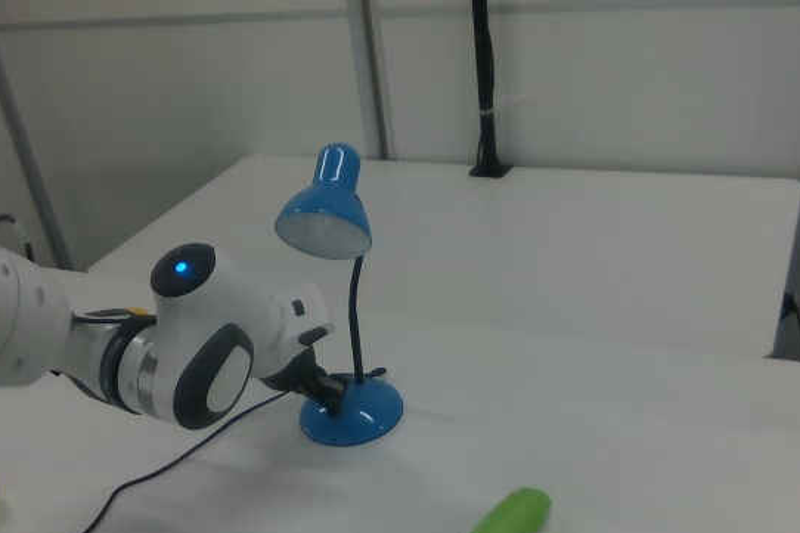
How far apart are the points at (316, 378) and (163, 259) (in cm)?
24.9
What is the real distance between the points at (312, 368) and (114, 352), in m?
0.236
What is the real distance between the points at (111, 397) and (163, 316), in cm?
11.4
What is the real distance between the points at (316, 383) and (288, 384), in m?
0.039
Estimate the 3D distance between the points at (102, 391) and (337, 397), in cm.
27.7
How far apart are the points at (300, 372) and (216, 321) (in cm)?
17.2
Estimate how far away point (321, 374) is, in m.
1.060
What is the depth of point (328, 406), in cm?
114.5
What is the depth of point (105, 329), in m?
0.907
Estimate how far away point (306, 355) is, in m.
1.026
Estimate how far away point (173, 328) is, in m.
0.860
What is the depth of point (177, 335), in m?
0.860
